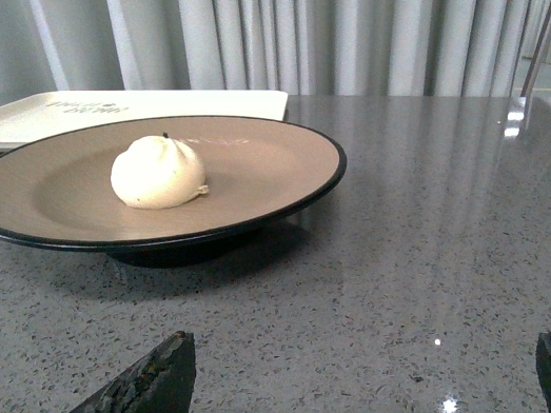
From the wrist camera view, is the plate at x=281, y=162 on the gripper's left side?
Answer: yes
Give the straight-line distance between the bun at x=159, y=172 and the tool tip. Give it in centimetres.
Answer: roughly 19.4cm
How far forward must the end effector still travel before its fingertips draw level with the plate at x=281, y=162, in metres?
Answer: roughly 0.230m
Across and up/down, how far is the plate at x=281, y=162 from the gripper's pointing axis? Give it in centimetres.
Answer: left 3.9cm, then down 3.1cm
